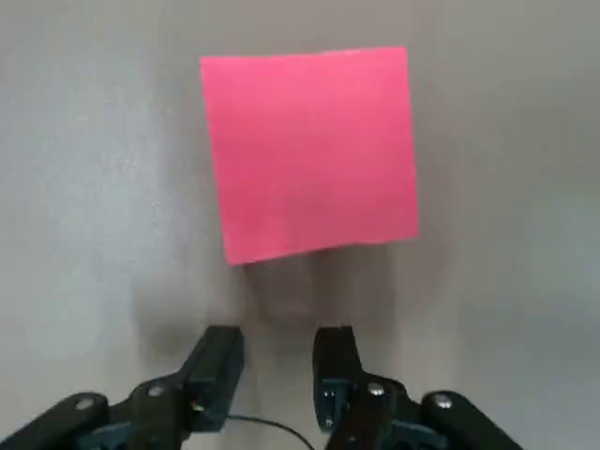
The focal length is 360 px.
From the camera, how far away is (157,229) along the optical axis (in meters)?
0.157

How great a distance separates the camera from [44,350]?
155 millimetres

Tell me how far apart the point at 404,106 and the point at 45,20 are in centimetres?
14.2

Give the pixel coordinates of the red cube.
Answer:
(308, 150)

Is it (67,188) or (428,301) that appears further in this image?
(428,301)

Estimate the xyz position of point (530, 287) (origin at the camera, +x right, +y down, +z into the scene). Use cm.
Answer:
(12.3, 3.2, 19.5)

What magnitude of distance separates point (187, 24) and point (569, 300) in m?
0.239

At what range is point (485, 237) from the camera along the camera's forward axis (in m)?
0.187

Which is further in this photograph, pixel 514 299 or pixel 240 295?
pixel 514 299

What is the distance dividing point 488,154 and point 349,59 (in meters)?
0.109

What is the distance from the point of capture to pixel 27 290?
0.495 feet

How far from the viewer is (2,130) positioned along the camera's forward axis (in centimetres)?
14.3

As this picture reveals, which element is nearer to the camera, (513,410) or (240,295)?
(240,295)

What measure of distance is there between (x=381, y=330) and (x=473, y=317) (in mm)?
52

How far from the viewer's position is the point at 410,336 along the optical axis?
185 mm

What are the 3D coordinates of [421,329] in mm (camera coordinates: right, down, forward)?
(61, 52, 186)

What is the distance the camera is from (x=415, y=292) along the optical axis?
7.20 inches

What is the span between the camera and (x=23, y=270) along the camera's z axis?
150 millimetres
